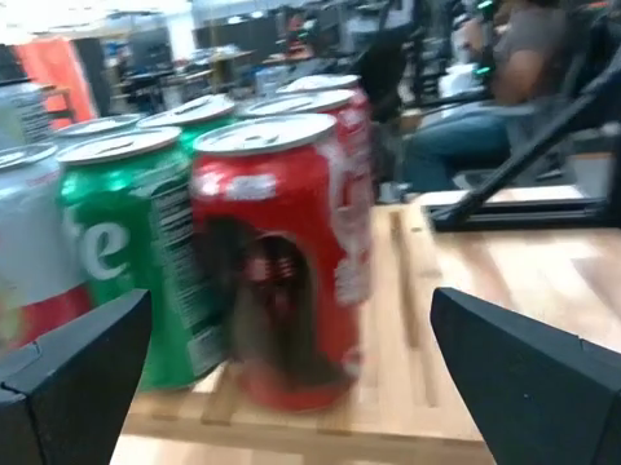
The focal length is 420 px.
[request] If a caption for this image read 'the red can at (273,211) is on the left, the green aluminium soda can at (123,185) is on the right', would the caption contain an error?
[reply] yes
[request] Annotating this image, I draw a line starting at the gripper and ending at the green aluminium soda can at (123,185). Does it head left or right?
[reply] left
